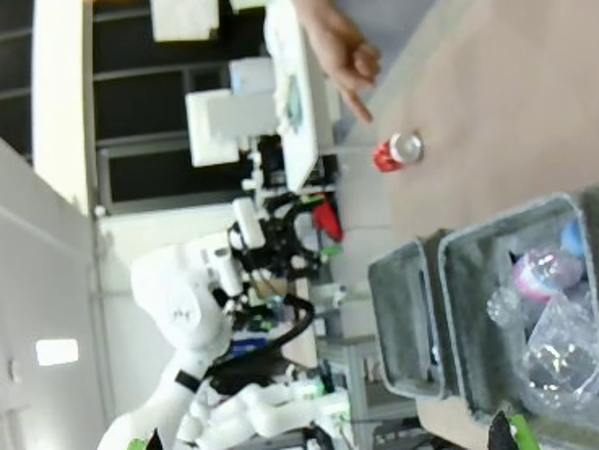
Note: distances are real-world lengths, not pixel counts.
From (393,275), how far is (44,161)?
5.123 m

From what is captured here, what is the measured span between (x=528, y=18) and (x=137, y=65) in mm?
5856

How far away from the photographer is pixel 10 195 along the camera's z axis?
12.447 ft

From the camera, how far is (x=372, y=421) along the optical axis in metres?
2.249

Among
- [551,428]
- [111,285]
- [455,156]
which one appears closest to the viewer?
[551,428]

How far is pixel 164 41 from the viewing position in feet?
19.616

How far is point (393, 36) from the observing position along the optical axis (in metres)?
3.341

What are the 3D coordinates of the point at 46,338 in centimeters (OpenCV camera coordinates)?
(-191.0, 82.1, 415.6)

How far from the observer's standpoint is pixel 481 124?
0.726 meters

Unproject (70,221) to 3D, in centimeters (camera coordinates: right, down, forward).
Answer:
(-210.6, -5.9, 523.5)

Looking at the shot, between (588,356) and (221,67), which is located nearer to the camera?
(588,356)

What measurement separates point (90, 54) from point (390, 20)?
11.723 feet

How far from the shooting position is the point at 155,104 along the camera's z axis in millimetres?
5918

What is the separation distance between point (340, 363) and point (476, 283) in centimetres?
179.6

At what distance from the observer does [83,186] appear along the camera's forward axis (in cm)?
542.8

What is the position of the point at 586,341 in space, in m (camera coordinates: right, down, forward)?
(0.255, 0.099, 0.479)

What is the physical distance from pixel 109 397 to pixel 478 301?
18.204 feet

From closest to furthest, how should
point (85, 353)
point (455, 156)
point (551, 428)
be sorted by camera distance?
point (551, 428) < point (455, 156) < point (85, 353)

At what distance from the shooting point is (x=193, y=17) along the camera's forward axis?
5.635 metres

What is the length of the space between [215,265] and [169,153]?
5.197m

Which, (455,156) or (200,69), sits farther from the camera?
(200,69)

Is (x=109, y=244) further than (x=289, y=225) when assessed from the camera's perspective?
Yes

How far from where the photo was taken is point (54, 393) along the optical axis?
405.6 cm
